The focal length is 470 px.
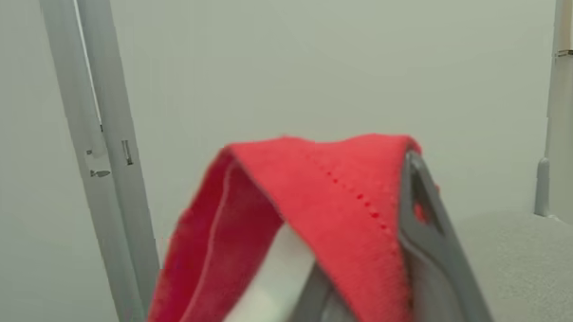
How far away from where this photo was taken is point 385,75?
828 mm

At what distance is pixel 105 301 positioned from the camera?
0.69 m

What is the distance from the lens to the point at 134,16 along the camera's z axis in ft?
2.06

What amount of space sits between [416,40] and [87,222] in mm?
613

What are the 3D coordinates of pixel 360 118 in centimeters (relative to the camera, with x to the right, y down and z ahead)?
(13.6, -7.8, 83.0)

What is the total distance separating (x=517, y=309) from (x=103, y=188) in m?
0.53

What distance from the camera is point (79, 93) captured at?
2.016 ft

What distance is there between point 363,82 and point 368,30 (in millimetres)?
91

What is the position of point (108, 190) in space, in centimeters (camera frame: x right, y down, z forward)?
(-22.9, 3.8, 66.3)

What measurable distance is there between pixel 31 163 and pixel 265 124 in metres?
0.31

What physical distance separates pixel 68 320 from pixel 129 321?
0.08 meters

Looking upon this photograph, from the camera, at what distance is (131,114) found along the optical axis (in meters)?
0.66

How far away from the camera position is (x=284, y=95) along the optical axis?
0.75 m

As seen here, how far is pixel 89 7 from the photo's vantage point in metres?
0.60

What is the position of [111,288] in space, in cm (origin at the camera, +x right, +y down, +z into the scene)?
(-23.4, 17.4, 69.3)

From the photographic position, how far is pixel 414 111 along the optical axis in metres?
0.88

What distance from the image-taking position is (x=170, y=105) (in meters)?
0.68

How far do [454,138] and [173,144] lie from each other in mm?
582
